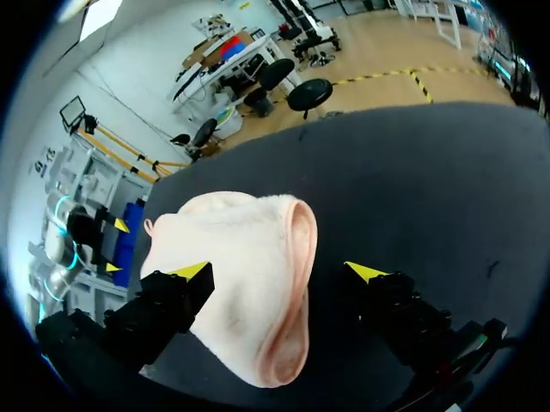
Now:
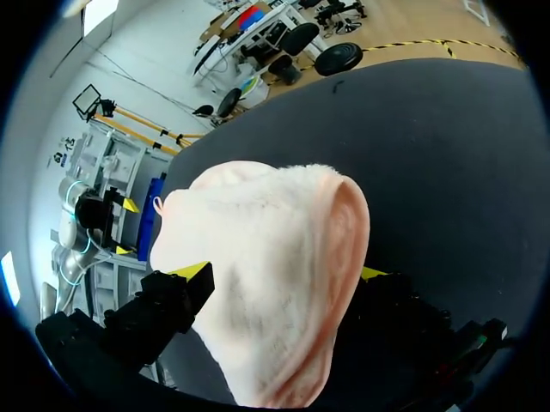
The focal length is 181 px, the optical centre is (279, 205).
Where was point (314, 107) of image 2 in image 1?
[285, 152]
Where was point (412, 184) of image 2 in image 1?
[350, 206]
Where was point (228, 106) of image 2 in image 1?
[203, 136]
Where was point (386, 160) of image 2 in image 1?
[333, 192]
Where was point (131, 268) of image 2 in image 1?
[107, 292]
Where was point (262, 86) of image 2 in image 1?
[236, 117]
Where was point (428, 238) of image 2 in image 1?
[363, 239]
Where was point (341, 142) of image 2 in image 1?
[303, 179]
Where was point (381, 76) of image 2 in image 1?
[337, 126]
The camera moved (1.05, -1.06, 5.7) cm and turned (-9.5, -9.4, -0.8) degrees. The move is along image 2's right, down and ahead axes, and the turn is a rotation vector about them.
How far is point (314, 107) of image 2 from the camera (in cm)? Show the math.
Same point in image 1: (285, 152)
Lens distortion: too large to triangulate
Depth ≈ 16.7 cm
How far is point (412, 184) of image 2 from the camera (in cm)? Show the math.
Same point in image 1: (350, 206)
Lens distortion: too large to triangulate
Depth ≈ 9.0 cm
